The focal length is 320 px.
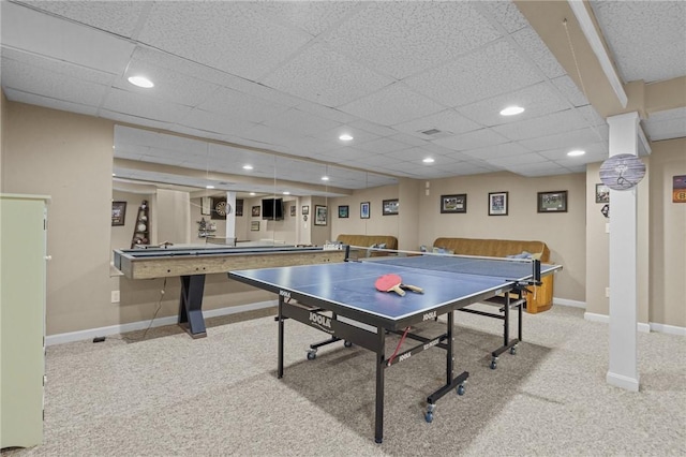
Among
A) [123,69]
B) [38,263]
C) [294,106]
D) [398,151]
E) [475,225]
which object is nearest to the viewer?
[38,263]

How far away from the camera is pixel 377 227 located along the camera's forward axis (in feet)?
22.8

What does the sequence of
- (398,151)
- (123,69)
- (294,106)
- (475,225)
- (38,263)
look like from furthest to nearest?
(475,225)
(398,151)
(294,106)
(123,69)
(38,263)

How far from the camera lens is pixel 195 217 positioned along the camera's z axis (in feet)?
14.7

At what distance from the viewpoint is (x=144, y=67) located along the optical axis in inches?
90.5

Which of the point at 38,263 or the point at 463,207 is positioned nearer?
the point at 38,263

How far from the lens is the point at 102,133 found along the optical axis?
11.3 ft

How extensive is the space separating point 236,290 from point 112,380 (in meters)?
2.08

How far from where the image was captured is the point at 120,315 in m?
3.60

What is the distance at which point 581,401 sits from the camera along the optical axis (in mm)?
2322

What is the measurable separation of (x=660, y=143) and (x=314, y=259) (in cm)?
483

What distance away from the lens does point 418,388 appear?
2.46 m

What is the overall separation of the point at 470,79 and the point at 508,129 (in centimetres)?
139

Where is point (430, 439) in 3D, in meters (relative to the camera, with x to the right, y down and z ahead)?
(0.51, 1.24, 1.88)

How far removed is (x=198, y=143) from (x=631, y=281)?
4.77 m

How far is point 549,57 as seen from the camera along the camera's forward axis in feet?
6.75

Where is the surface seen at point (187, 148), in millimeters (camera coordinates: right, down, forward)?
(-2084, -1067, 4273)

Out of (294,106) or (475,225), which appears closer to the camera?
(294,106)

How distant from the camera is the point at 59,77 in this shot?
249 centimetres

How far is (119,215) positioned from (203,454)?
300cm

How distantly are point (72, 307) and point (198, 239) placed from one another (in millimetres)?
1555

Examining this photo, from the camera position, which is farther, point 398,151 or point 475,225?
point 475,225

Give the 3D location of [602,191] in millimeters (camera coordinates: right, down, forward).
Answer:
(3814, -543, 4691)
